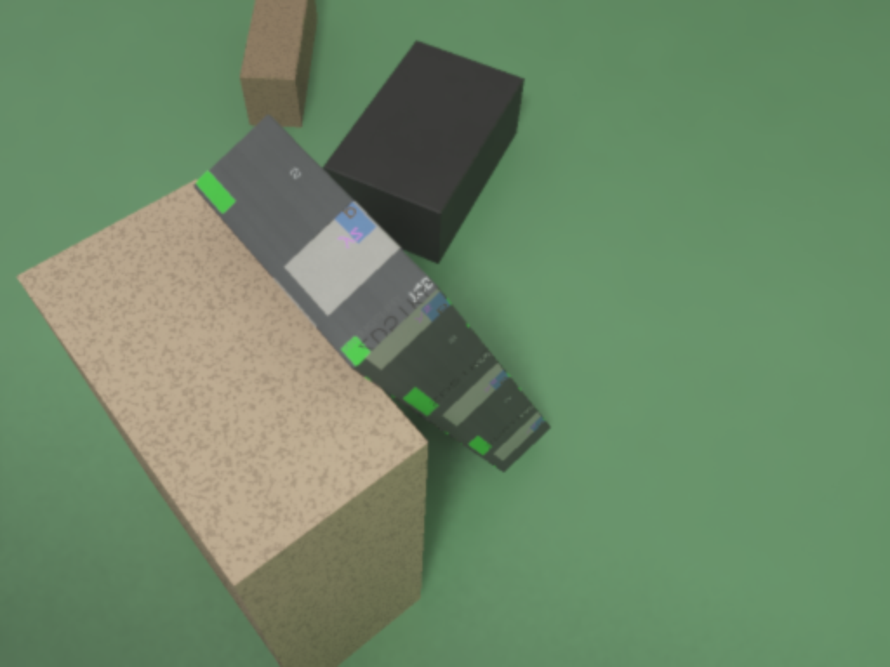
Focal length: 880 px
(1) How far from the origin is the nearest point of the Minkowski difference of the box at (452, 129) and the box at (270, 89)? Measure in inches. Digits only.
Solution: 1.8
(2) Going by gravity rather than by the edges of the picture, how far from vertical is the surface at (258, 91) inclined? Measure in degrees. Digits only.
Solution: 0
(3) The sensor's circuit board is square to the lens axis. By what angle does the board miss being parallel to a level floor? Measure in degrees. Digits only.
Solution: 31
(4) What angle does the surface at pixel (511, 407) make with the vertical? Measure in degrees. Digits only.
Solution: 0
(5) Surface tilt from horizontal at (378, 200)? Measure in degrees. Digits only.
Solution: 90
